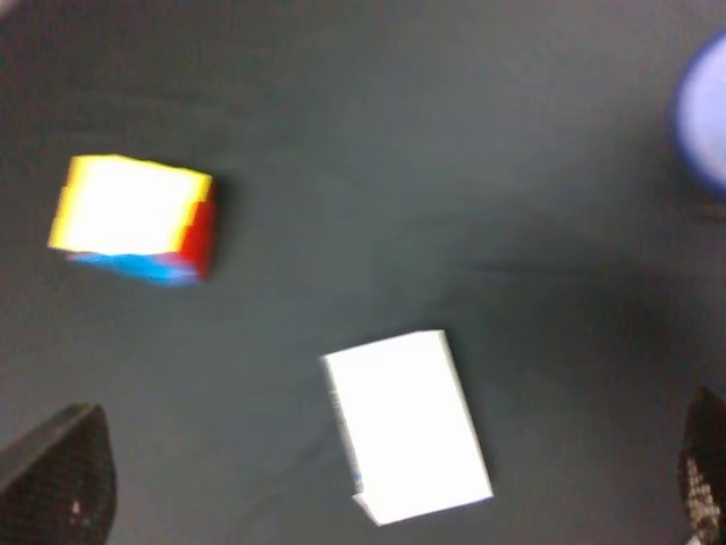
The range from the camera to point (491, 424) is 474 mm.
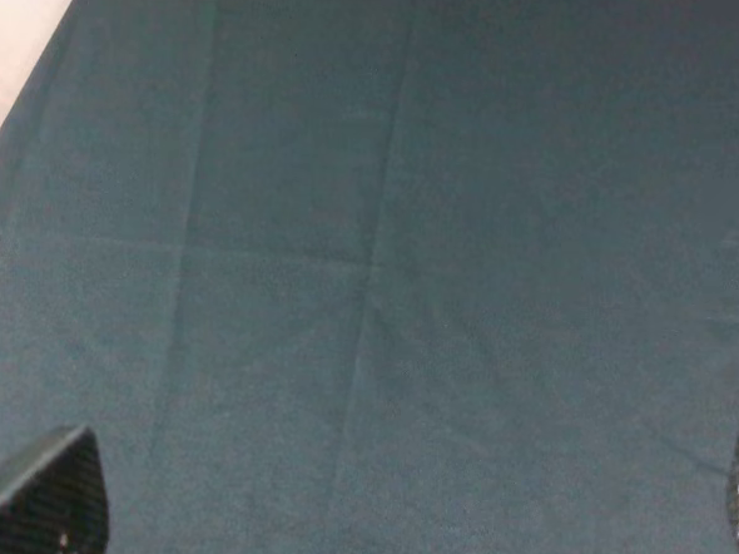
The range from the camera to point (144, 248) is 411 mm.
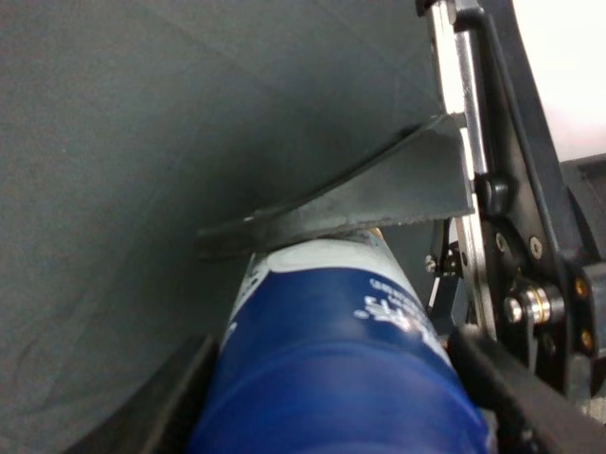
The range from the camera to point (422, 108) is 544 mm.
